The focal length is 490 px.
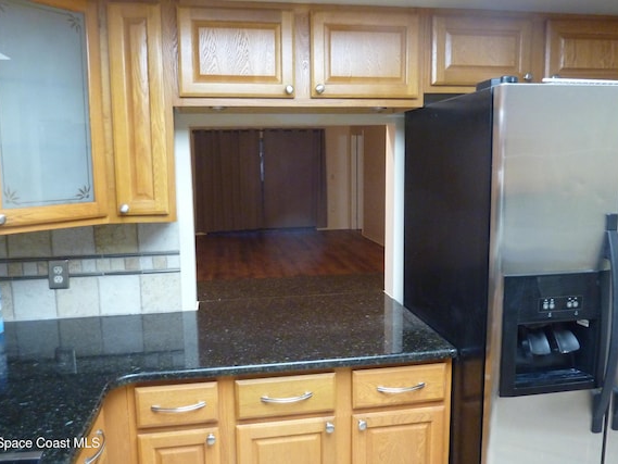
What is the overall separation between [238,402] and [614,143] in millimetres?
1387

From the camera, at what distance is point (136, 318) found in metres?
2.01

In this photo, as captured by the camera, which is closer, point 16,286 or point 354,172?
point 16,286

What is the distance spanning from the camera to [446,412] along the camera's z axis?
173cm

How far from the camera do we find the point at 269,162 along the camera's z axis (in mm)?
8504

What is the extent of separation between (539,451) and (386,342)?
57 cm

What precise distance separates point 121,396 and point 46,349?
40 centimetres

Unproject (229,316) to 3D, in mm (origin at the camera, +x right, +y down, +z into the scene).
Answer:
(-332, 355, 2029)

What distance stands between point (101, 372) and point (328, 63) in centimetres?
129

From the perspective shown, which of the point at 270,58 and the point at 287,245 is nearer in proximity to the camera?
the point at 270,58

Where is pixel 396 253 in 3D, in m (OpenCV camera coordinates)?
(0.41, 0.10, 2.26)

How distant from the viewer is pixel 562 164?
4.67 ft

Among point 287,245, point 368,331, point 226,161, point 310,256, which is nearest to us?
point 368,331

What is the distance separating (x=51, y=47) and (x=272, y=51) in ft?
2.33

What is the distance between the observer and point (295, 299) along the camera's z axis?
7.48 feet

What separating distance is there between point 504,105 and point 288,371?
1.03 metres

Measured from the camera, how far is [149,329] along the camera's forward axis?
1881 mm

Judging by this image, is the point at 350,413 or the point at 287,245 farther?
the point at 287,245

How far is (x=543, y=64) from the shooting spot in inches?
75.2

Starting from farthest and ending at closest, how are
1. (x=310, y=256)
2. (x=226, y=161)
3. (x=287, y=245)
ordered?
(x=226, y=161) > (x=287, y=245) > (x=310, y=256)

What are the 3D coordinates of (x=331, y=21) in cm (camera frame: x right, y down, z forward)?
(8, -75, 174)

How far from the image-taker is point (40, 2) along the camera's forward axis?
1.44m

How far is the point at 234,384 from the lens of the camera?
1.56m
